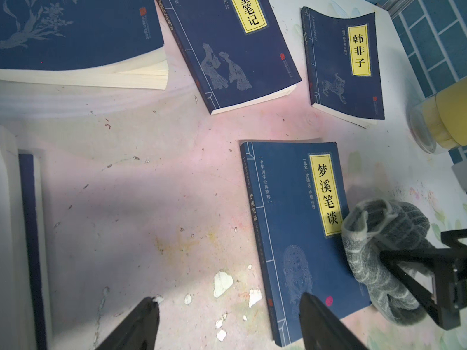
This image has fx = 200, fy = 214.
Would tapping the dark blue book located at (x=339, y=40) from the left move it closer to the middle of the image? No
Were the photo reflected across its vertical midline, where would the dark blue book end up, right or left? Left
